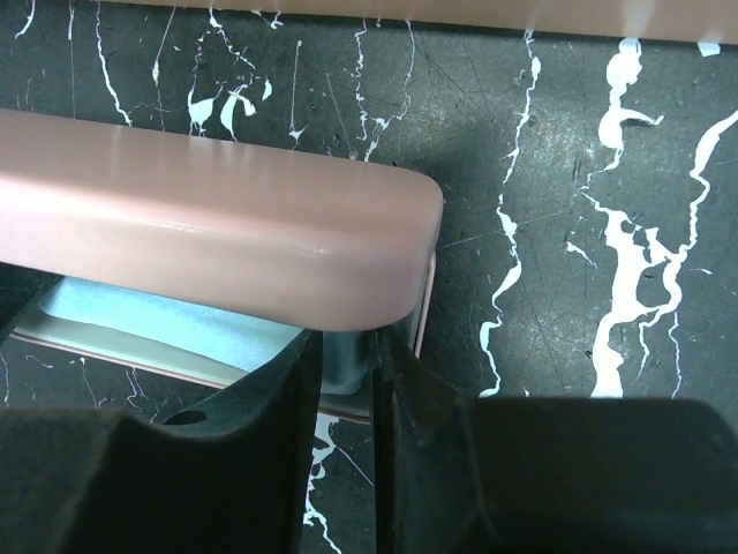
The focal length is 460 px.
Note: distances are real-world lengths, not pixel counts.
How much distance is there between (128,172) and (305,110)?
0.202ft

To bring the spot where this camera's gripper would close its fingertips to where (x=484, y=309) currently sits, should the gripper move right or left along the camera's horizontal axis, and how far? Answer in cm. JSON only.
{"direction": "right", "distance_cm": 4.5}

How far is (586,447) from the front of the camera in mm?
32

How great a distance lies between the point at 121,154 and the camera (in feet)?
0.355

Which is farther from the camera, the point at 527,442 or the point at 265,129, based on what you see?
the point at 265,129

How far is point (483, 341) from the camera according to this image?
149 millimetres

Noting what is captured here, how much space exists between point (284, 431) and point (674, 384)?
126mm

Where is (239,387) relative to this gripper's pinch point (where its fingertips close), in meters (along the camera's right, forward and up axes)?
(-0.018, -0.059, -0.004)

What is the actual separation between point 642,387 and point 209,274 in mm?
134

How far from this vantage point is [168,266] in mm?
92

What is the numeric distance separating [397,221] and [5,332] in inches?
5.43

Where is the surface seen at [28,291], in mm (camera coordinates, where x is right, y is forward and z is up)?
(-116, 152, -3)

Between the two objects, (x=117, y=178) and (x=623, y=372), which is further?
(x=623, y=372)

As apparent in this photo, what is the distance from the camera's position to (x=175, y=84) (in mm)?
148

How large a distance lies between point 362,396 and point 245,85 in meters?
0.109

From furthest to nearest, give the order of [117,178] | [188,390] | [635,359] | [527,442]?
[188,390] → [635,359] → [117,178] → [527,442]

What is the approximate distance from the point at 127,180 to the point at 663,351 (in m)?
0.155

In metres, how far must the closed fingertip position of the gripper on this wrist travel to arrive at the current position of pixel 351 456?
0.054

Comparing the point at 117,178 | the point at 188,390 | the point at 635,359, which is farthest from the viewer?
the point at 188,390

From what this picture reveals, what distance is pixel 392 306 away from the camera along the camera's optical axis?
0.092 meters

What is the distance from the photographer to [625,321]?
0.456ft

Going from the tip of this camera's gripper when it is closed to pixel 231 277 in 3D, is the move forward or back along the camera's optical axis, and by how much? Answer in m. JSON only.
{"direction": "back", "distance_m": 0.058}

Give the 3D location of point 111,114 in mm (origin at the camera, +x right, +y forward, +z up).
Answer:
(-90, 155, 58)

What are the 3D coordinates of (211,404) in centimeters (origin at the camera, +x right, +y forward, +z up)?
(-2.8, 8.1, -2.2)

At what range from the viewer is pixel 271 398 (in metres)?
0.083

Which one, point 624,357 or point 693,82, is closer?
point 693,82

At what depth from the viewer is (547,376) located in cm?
14.8
